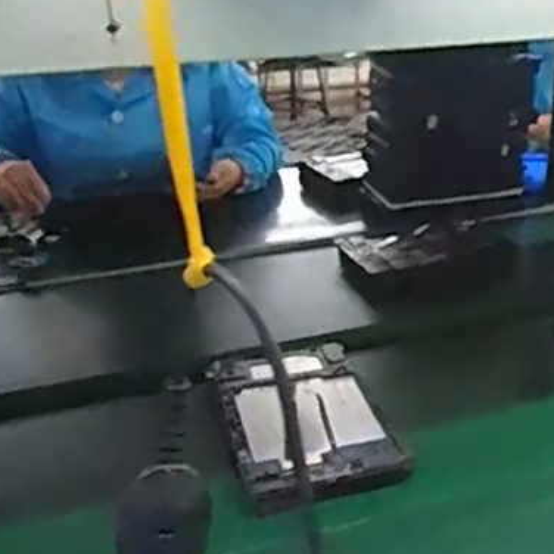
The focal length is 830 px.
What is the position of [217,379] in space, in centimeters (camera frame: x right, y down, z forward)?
(-6.1, 10.9, 90.5)

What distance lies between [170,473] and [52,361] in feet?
3.02

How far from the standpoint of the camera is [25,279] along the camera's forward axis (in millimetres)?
1265

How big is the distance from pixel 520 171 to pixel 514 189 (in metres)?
0.03

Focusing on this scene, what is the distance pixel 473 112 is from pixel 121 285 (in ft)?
1.98

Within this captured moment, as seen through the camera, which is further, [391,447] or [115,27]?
[391,447]

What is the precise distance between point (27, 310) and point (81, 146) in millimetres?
451

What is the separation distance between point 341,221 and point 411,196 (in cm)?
13.4

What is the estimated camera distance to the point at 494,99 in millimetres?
1279

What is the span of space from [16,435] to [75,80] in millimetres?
809

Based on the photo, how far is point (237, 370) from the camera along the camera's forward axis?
0.92 m

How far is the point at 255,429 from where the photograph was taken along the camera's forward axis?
0.82 m

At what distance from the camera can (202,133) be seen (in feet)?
5.21

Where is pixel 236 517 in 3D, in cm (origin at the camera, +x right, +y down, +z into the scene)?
(-3.3, 20.8, 72.9)

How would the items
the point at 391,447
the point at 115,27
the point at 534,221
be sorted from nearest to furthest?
the point at 115,27, the point at 391,447, the point at 534,221

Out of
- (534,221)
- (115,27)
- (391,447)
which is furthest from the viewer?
(534,221)

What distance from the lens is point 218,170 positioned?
140.0cm

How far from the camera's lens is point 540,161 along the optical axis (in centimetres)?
141.5

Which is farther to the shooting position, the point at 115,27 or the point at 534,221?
the point at 534,221

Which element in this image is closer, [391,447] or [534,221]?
[391,447]

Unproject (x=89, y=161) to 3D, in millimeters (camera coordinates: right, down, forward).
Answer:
(-338, -213, 1579)

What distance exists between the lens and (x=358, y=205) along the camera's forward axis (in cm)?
142.3

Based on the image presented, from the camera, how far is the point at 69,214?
57.41 inches
